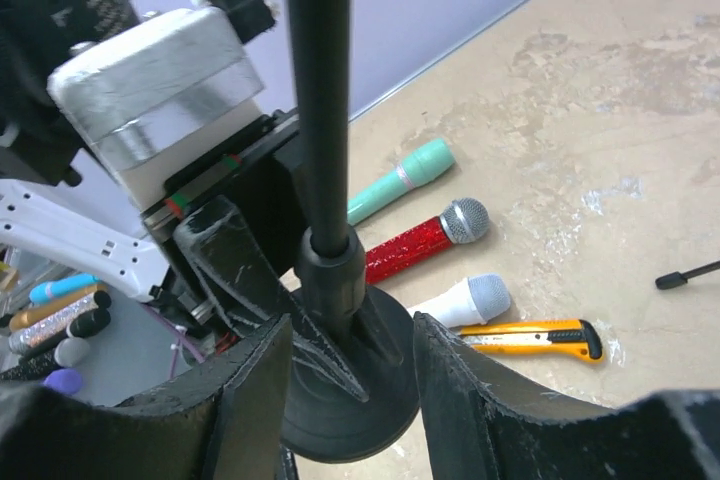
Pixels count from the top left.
Q1. If the camera pans left, will the white microphone drift toward the middle of the frame? Format: JSON
A1. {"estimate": "no"}

Q2. Suppose a toy car drives from the white microphone straight to the photo's right side. Does it have to cross the middle of the photo? Format: JSON
A2. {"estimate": "no"}

